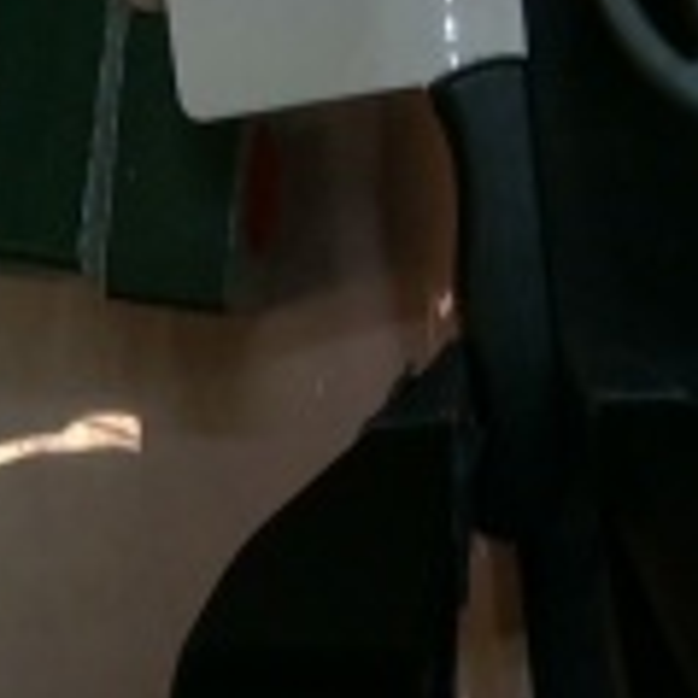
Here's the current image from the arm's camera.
### How far off is point (32, 366) from the pink tray at pixel (14, 524)?
25 mm

### Range to the pink tray at pixel (14, 524)?
205 mm

### Seen from the camera, which is farther off, point (360, 513) or point (648, 331)?
point (648, 331)

### Let me check the distance from point (73, 208) to point (137, 436).
53 mm

### How much distance separates the camera from point (137, 436)?
199 mm

### Give the 3D distance separating point (360, 513) and point (272, 483).
100 mm

### How far is point (648, 331) away from point (654, 266)?
10 mm

### Please compare point (32, 366) and point (73, 208) and say which is nearer to the camera.
point (73, 208)

